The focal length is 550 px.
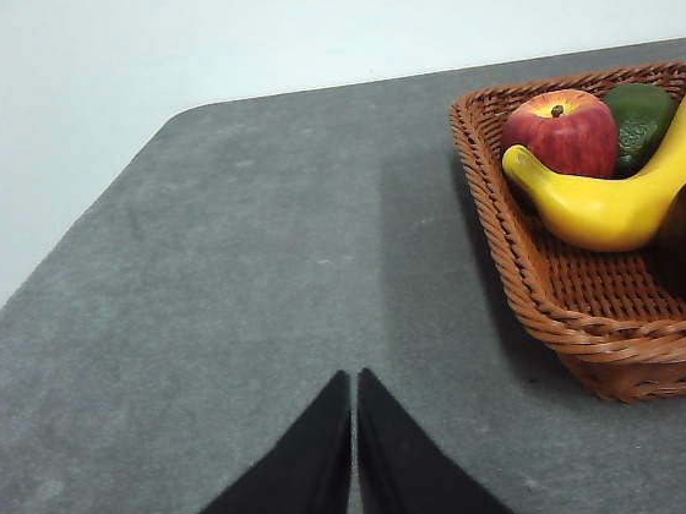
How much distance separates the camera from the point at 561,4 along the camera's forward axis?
2.111 feet

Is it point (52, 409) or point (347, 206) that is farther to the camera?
point (347, 206)

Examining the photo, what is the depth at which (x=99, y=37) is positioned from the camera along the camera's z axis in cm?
67.9

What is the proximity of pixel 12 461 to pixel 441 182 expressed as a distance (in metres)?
0.33

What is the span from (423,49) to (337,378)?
0.63m

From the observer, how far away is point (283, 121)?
63.2 centimetres

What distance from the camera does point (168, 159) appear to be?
23.26 inches

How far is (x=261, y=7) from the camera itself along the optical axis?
652 millimetres

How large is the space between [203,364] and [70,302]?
0.13 m

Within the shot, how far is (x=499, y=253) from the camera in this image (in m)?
0.25

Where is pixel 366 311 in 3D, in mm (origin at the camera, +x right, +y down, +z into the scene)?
(14, 32, 325)

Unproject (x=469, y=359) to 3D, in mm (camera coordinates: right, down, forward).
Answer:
(64, 52, 281)

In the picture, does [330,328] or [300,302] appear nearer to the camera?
[330,328]

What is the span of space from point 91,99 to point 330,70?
1.012 ft

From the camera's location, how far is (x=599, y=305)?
11.14 inches

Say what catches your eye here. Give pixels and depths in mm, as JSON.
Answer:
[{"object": "red apple", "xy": [560, 134], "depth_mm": 317}, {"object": "basket", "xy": [591, 326], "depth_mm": 200}, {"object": "green fruit", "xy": [641, 121], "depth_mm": 349}, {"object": "yellow banana", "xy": [620, 198], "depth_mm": 287}]

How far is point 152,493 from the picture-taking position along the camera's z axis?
246mm
